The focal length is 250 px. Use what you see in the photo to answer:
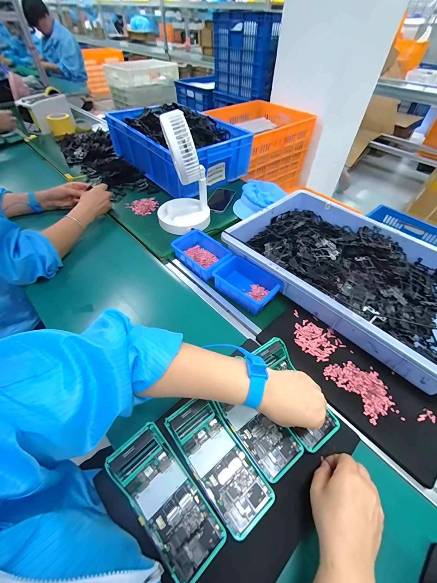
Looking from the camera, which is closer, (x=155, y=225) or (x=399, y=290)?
(x=399, y=290)

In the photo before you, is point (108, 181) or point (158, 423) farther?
point (108, 181)

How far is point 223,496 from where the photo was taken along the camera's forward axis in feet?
1.09

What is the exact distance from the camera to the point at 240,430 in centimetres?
38.8

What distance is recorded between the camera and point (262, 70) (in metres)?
1.34

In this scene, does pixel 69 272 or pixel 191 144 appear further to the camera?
pixel 69 272

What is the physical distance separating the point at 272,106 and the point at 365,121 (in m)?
1.37

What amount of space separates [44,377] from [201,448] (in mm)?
253

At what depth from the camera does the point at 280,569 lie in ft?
0.99

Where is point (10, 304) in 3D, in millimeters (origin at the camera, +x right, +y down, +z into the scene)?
(-516, 32, 609)

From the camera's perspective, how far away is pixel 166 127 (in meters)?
0.53

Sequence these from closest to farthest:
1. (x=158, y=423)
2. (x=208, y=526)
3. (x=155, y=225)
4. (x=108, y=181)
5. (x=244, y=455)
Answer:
(x=208, y=526) → (x=244, y=455) → (x=158, y=423) → (x=155, y=225) → (x=108, y=181)

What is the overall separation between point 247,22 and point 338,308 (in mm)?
1539

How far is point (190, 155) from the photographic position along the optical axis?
567mm

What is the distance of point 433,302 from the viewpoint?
0.55m

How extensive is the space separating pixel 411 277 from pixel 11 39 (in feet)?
7.20

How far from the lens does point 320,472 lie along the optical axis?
344 millimetres

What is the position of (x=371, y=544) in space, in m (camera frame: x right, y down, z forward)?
(0.167, 0.276, 0.268)

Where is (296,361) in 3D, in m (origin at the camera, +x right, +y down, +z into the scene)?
(0.152, 0.136, 0.477)

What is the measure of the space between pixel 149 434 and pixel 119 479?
0.193 feet

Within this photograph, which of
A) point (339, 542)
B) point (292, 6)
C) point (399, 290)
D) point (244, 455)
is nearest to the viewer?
point (339, 542)

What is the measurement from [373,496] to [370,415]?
14.6 centimetres

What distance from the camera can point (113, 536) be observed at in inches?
9.93
